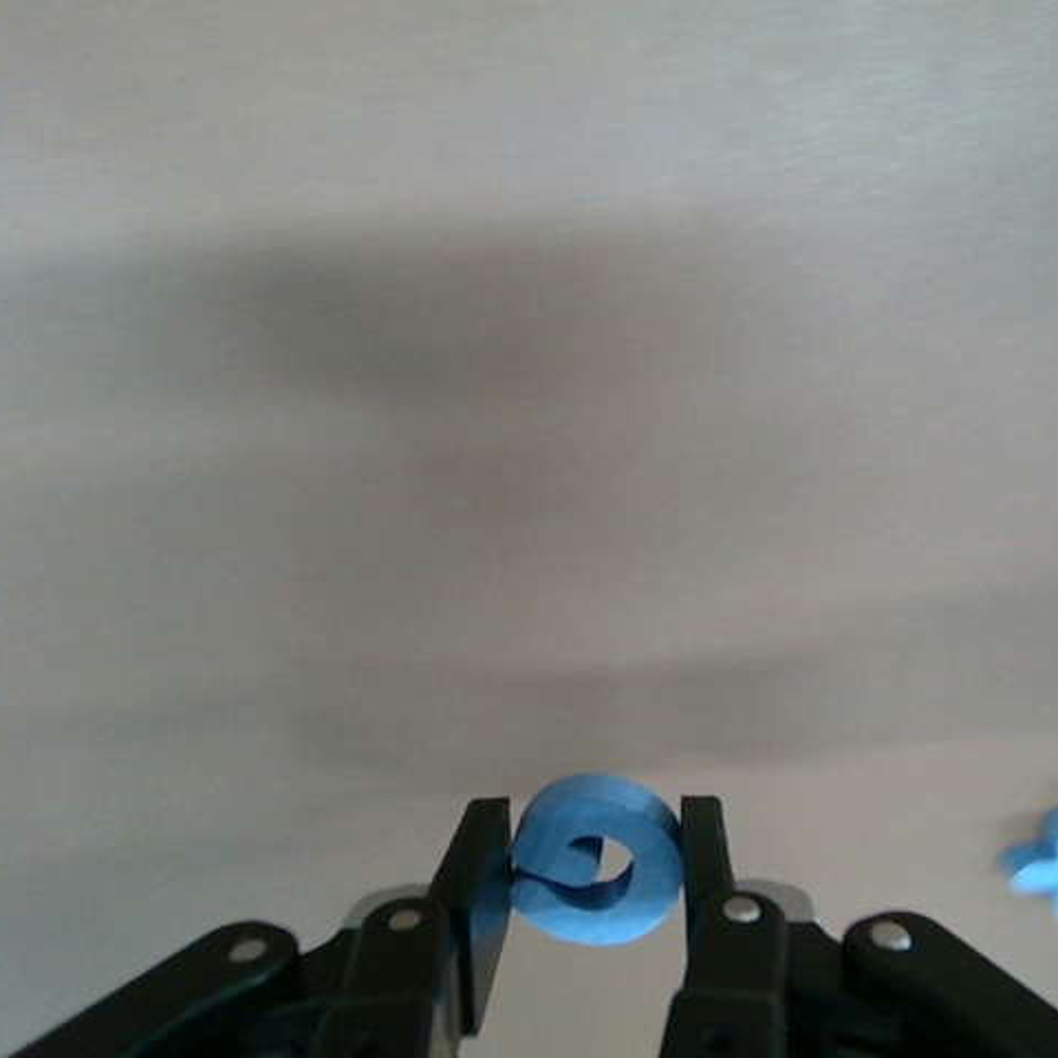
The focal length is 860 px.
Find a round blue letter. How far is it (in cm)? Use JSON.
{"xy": [589, 862], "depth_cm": 15.5}
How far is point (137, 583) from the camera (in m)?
0.19
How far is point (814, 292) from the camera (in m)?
0.17
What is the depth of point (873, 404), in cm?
17.8
